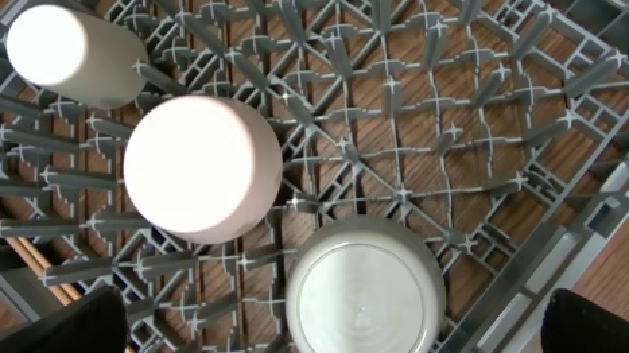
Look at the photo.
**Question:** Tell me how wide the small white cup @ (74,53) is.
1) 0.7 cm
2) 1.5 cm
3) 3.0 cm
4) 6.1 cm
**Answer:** 4) 6.1 cm

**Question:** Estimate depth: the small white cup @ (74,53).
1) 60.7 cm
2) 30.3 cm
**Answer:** 2) 30.3 cm

